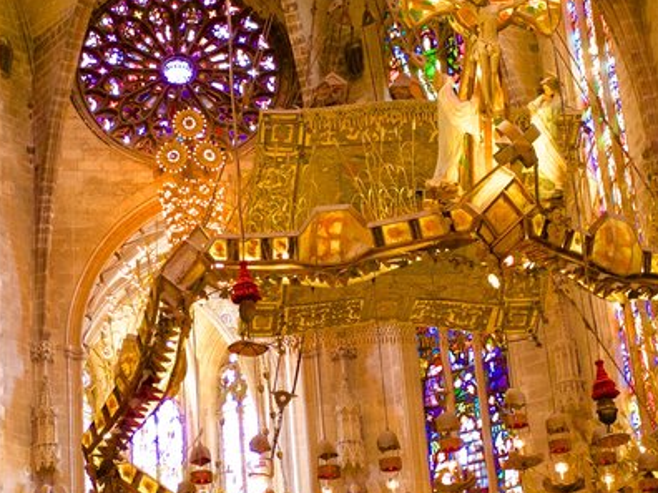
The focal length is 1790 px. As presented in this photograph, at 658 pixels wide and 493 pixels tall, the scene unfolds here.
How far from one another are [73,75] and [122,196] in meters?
1.85

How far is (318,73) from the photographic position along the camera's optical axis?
83.9 feet

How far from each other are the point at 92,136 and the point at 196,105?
1.74 m

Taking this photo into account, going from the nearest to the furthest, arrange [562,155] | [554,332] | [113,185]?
[562,155] < [554,332] < [113,185]

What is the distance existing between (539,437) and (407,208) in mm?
11162

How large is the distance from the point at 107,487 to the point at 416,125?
3.20 meters

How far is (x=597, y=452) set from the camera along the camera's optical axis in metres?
12.7

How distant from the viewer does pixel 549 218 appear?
420 inches

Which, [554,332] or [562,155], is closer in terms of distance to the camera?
[562,155]

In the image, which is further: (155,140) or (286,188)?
(155,140)

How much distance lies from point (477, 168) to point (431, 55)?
1268 centimetres

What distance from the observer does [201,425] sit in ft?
90.7

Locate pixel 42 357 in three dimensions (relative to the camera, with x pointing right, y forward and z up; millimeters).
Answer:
(-3831, 23735, -1493)

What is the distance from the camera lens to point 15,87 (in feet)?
82.3

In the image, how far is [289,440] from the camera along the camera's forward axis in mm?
26088

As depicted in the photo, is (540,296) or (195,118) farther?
(195,118)

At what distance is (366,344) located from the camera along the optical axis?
23.9 meters

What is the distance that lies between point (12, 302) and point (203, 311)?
5606mm

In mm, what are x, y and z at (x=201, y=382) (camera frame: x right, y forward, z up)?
(-2070, 29141, -2224)

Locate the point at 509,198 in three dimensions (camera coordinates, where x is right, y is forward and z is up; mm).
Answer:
(1024, 10381, 276)

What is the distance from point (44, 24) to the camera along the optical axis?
2530 cm

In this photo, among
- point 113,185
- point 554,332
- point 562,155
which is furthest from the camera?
point 113,185

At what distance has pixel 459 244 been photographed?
10.5 meters
